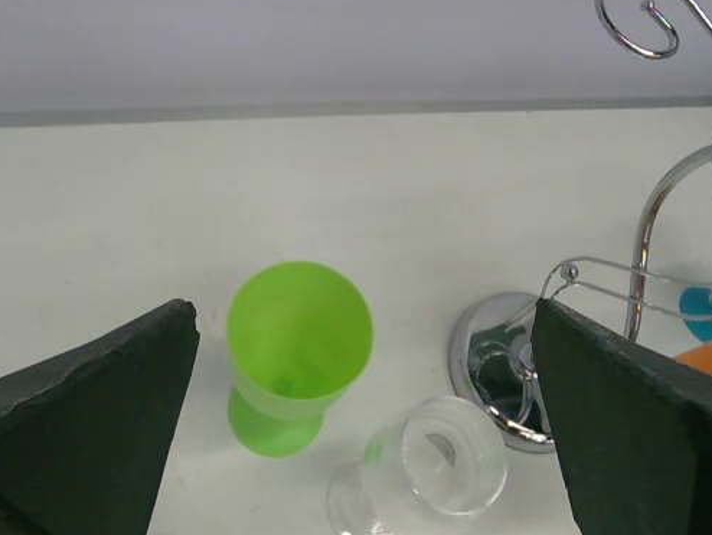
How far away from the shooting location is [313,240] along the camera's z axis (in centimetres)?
54.2

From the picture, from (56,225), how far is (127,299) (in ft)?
0.319

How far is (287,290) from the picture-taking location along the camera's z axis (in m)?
0.345

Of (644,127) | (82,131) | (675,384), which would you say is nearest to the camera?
(675,384)

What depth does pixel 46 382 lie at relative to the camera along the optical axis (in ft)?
0.295

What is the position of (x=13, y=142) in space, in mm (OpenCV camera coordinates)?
(-322, -118, 528)

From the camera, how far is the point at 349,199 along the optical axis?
576 millimetres

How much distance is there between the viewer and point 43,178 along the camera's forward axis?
51.6 centimetres

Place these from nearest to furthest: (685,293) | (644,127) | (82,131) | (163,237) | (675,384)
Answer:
1. (675,384)
2. (163,237)
3. (82,131)
4. (685,293)
5. (644,127)

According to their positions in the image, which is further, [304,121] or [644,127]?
[644,127]

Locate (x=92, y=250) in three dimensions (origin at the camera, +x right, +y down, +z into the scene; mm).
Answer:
(-228, -15, 491)

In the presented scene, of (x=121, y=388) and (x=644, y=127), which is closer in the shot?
(x=121, y=388)

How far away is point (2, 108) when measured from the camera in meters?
0.553

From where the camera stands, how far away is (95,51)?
20.54 inches

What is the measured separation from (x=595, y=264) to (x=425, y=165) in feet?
0.696

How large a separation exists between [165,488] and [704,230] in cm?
64.2

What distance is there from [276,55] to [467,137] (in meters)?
0.238

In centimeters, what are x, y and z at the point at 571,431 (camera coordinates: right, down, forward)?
(4.6, 3.5, 12.1)

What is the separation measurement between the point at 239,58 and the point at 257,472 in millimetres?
395

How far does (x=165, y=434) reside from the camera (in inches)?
5.08

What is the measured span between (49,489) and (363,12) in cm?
55.7

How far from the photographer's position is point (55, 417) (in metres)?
0.085

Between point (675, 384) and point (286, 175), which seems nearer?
point (675, 384)
